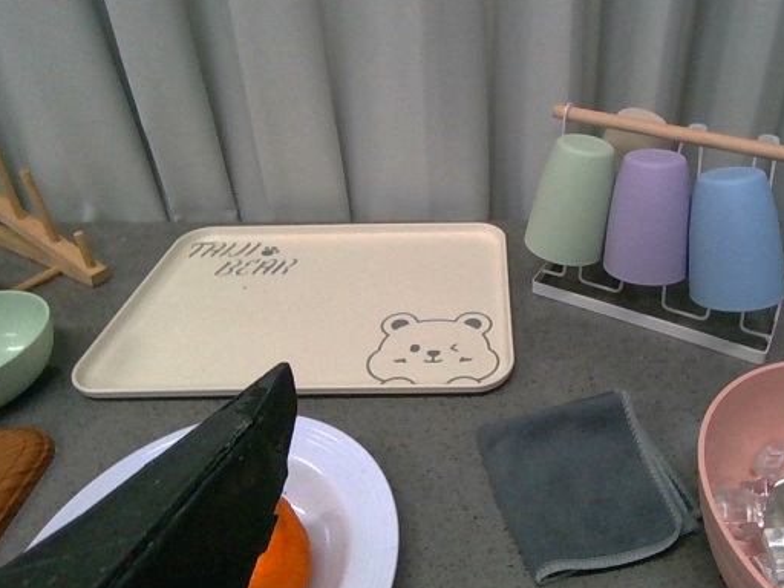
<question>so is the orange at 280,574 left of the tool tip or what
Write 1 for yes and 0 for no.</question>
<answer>1</answer>
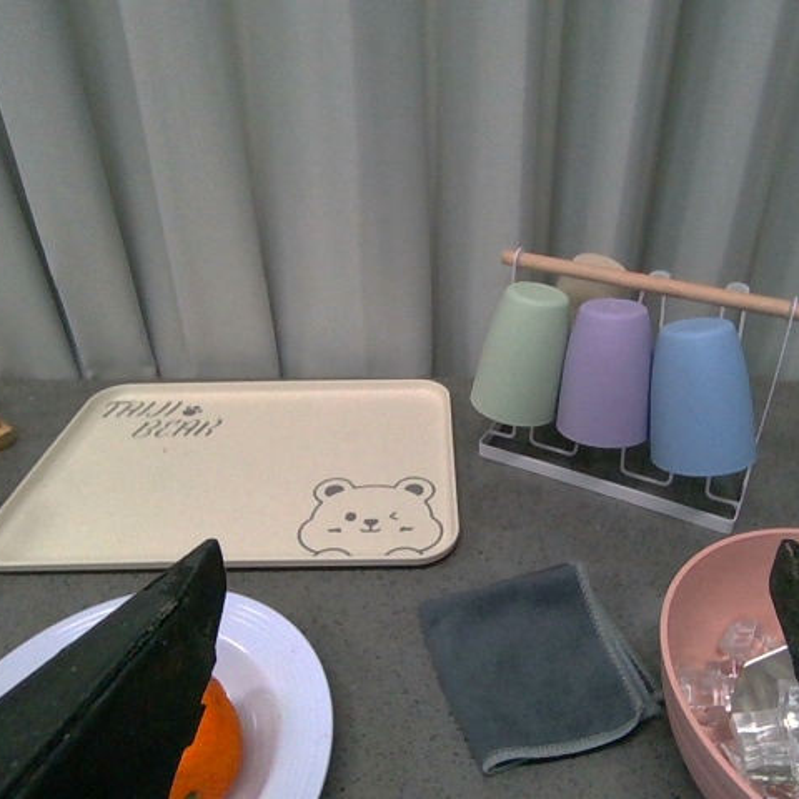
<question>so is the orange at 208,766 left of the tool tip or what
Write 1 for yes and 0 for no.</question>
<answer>1</answer>
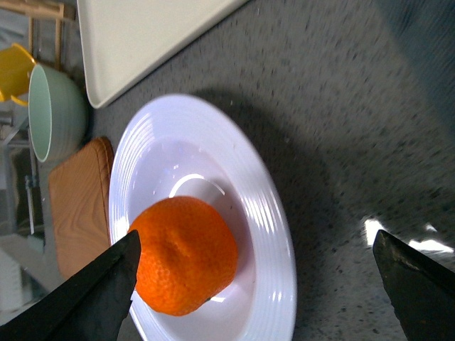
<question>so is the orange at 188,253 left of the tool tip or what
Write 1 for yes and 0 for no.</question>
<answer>1</answer>
